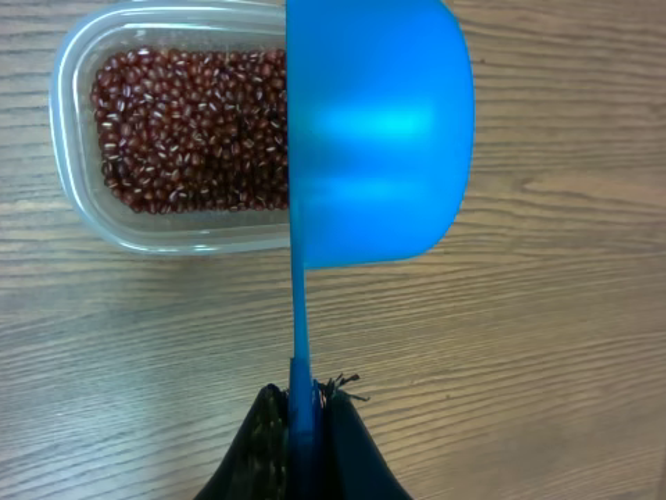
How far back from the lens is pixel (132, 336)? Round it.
29 centimeters
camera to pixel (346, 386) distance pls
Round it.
37 centimeters
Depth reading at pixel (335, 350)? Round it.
35 centimeters
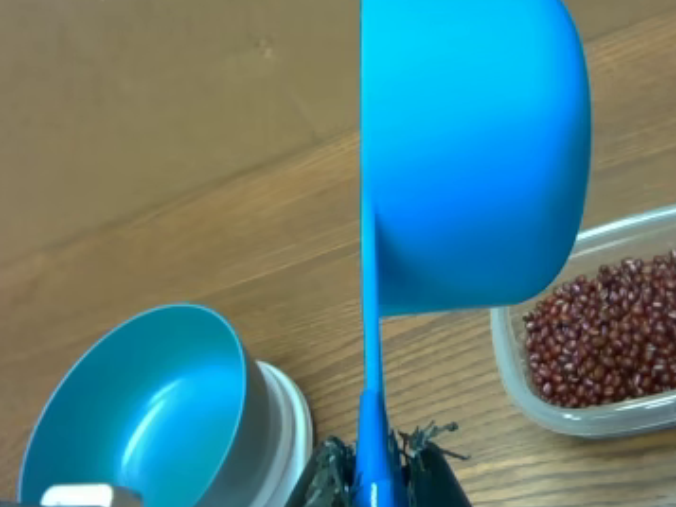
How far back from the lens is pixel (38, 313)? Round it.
70 centimeters
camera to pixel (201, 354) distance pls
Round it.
45 centimeters
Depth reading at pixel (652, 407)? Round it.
28 centimeters
